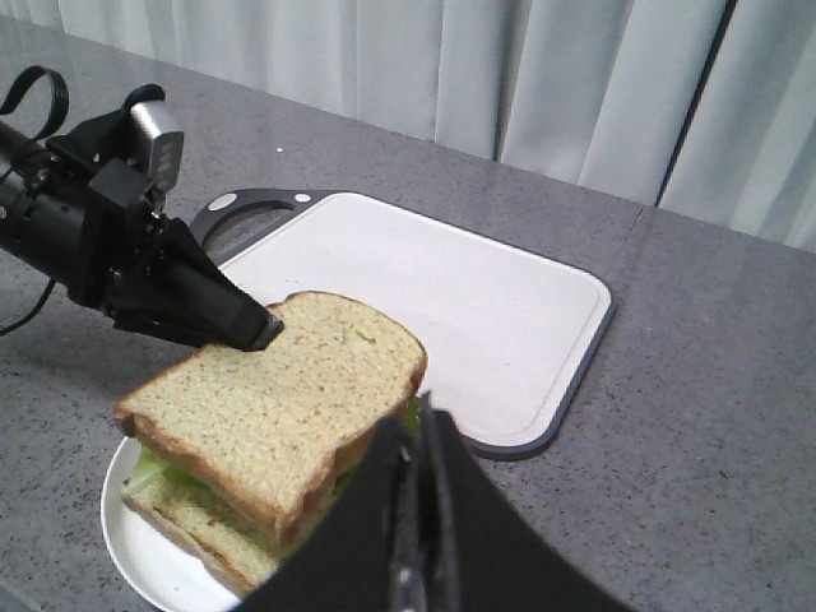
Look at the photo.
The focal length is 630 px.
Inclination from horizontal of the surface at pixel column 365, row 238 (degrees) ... 0 degrees
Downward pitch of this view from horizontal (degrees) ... 38 degrees
